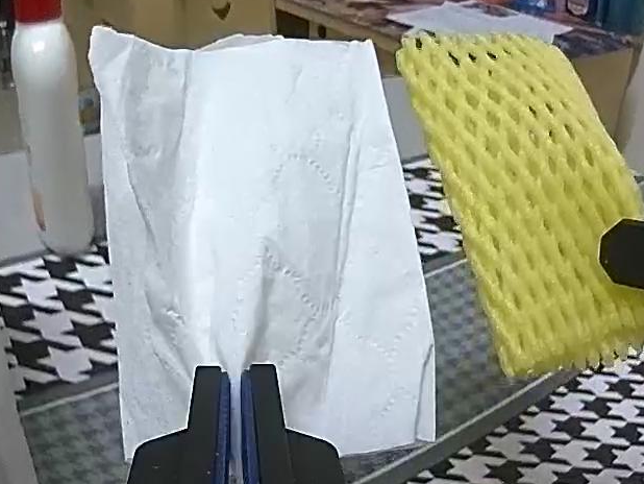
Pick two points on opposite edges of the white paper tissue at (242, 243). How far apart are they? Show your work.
Physical span ≈ 7.0 cm
Edges: (108, 255), (413, 229)
Span in the image = √((413 − 108)² + (255 − 229)²) = 306 px
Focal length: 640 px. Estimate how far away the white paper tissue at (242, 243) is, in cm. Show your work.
Distance from the camera = focal length × physical span / span in the image = 640 × 7.0 / 306 = 14.6 cm
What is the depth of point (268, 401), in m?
0.107
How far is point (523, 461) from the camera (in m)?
0.257
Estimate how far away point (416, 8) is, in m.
0.988
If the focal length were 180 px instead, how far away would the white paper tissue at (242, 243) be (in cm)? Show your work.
Distance from the camera = focal length × physical span / span in the image = 180 × 7.0 / 306 = 4.1 cm
